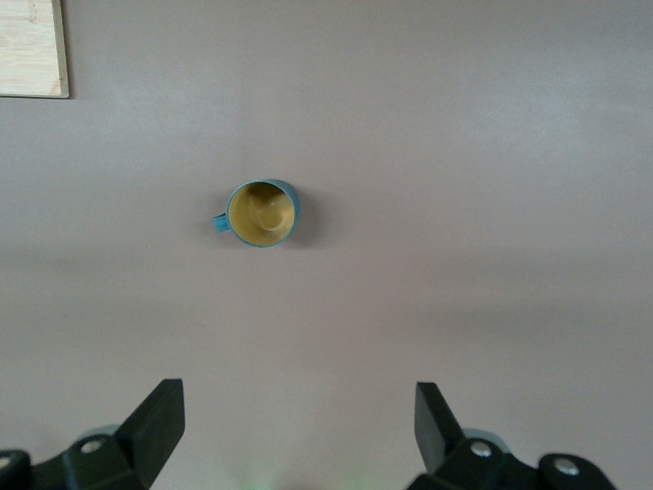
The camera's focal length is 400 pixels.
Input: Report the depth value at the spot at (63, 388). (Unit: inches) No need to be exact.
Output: 25 inches
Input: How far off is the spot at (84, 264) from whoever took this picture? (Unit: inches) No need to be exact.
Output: 23 inches
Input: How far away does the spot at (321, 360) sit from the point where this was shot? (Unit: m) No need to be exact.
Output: 0.60 metres
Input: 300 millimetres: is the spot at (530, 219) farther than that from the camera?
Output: Yes
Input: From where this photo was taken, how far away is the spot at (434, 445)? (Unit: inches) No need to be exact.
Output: 5 inches
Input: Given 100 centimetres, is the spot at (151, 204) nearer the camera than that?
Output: Yes
